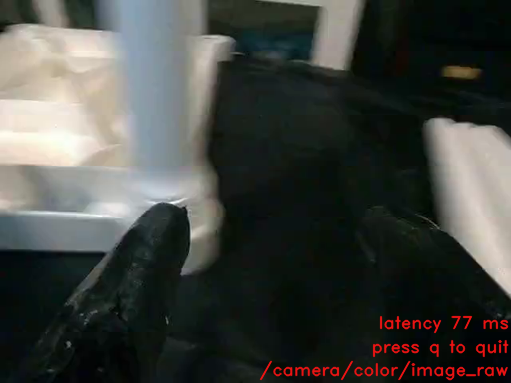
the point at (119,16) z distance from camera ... 13.9 centimeters
